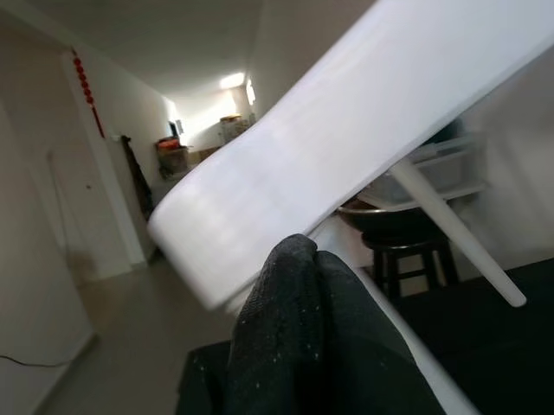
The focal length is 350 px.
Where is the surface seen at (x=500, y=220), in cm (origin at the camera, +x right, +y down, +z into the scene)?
(57.2, 3.7, 90.9)

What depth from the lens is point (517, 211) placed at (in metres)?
0.863

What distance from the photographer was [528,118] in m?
0.804

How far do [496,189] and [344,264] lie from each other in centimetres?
98.4

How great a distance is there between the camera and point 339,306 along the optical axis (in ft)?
0.219

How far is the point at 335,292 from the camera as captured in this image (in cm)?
7.1

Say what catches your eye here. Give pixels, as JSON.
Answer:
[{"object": "white tabletop", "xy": [346, 164]}, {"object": "hallway", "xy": [112, 284]}]

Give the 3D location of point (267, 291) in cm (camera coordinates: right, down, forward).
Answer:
(-0.2, 1.6, 6.8)

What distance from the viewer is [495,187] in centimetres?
90.5

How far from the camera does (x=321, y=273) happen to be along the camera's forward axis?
0.078 metres

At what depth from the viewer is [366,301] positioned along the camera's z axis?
0.231 feet

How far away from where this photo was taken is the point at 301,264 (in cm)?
7.4
